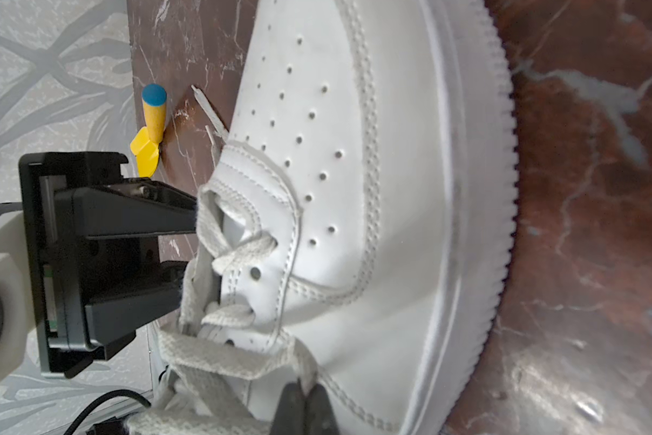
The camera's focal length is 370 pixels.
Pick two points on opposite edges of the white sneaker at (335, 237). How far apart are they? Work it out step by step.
True size ≈ 10.4 cm
Endpoints: (199, 195), (501, 288)
Size in pixels = √((501 − 199)² + (288 − 195)²) = 316 px
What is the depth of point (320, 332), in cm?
11.1
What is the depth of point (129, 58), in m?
0.654
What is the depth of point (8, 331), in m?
0.123
